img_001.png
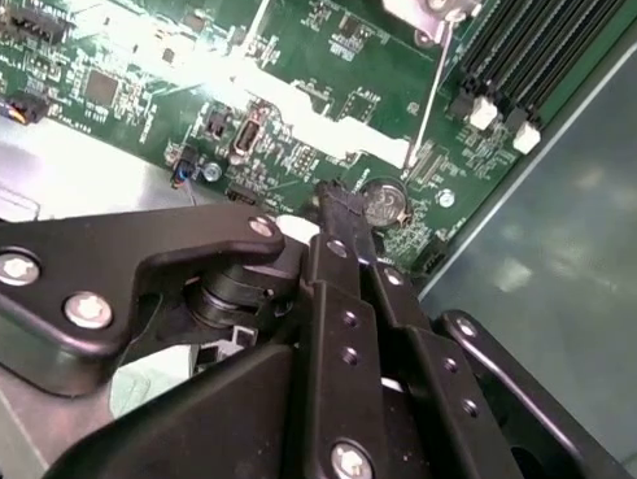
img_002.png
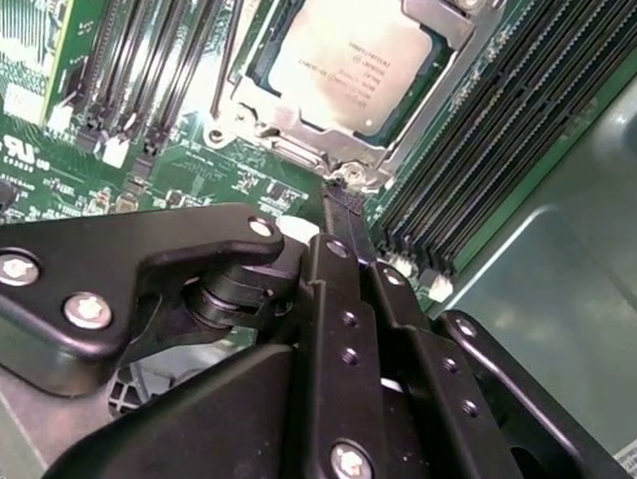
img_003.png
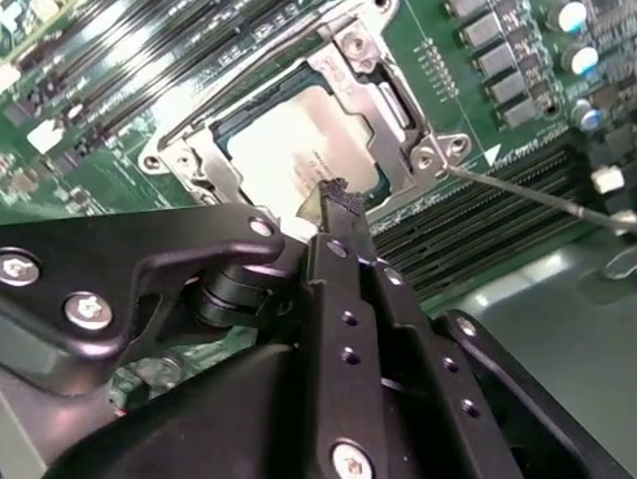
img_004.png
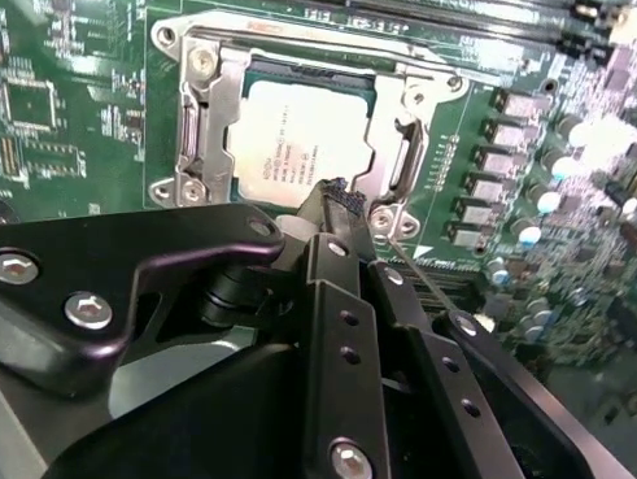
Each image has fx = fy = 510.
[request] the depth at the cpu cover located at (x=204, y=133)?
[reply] 17.1 cm
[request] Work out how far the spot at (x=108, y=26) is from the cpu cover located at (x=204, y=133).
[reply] 4.3 cm
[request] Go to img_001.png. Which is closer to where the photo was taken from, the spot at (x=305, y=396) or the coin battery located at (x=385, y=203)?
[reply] the spot at (x=305, y=396)
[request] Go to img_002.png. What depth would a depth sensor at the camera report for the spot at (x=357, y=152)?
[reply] 18.8 cm
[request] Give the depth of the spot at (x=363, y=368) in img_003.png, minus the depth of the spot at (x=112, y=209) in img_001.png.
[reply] -15.9 cm
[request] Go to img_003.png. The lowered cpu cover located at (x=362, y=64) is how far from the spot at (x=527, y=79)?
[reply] 5.5 cm
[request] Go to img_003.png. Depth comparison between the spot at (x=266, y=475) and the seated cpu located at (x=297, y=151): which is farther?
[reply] the seated cpu located at (x=297, y=151)
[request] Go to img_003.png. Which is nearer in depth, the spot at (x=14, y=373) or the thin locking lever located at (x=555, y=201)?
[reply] the spot at (x=14, y=373)
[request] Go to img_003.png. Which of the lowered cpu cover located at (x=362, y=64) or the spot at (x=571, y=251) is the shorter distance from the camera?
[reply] the lowered cpu cover located at (x=362, y=64)
